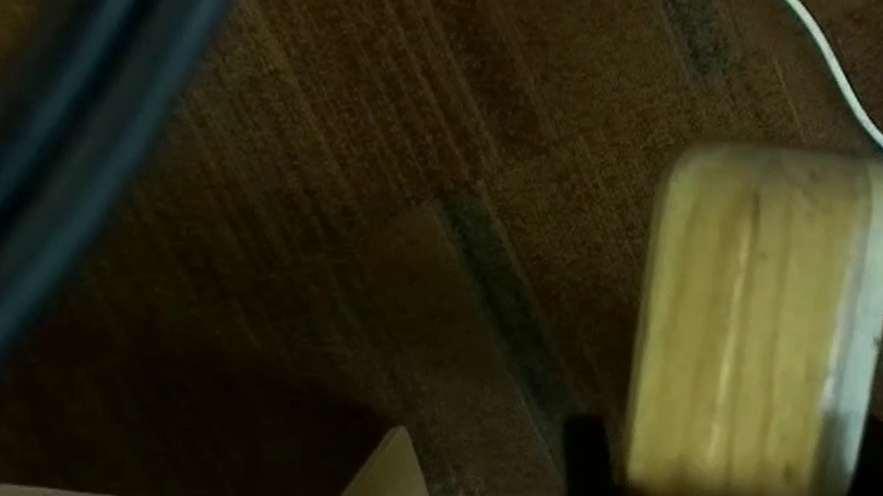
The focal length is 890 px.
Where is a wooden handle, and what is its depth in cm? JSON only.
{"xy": [779, 218], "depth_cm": 12.7}
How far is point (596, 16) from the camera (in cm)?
93.3
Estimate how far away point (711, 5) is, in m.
0.934
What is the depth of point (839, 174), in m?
0.127
